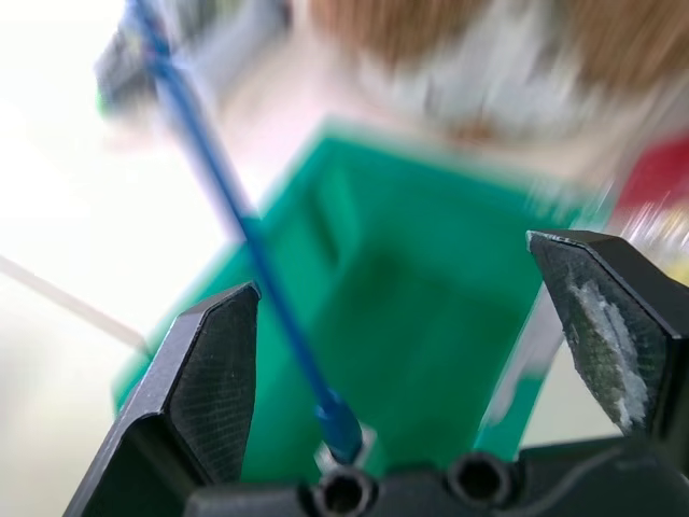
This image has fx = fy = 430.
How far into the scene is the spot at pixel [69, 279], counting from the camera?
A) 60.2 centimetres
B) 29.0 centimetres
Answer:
B
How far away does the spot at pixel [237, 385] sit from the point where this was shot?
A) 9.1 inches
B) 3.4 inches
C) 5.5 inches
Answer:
B
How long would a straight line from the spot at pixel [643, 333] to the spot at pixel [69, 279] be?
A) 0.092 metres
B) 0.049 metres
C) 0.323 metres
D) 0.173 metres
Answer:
C
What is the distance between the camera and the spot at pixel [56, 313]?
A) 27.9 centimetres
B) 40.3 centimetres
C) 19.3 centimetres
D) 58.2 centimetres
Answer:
A
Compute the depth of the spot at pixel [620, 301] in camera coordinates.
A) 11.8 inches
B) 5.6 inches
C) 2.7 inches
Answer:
C
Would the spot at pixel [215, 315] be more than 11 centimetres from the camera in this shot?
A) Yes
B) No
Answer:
B
